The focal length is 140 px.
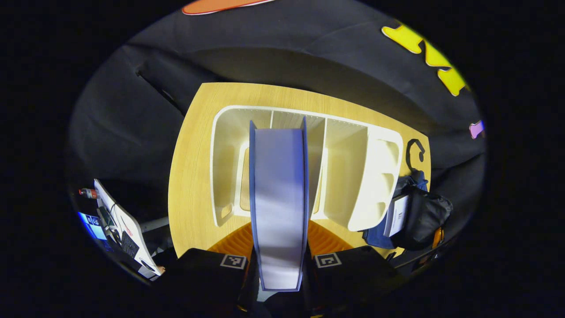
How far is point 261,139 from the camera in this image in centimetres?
10.2

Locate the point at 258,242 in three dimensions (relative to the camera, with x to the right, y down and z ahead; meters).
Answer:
(-0.018, 0.072, 0.092)

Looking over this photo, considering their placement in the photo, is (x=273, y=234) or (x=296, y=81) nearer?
(x=273, y=234)

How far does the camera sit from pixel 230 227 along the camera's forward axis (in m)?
0.308

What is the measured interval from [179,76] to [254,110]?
49.0cm

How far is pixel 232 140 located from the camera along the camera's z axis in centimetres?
26.9

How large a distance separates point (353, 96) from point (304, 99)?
0.174 m

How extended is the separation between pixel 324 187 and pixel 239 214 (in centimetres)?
23.4

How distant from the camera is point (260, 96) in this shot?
37.9cm

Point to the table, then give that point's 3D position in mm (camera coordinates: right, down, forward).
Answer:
(190,168), at (-249, 23, 321)

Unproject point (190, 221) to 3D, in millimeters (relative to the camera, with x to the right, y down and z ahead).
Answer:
(-255, 192, 294)

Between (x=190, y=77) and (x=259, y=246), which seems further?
(x=190, y=77)

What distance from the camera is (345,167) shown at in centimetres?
27.0

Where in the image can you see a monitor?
(93, 226)

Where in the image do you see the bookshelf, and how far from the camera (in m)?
(375, 176), 0.210 m

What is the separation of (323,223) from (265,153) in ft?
1.108

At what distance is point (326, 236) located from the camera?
97mm

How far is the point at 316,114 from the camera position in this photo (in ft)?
0.613

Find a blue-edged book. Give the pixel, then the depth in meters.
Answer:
[278, 207], 0.095 meters

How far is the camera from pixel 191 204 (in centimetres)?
30.4
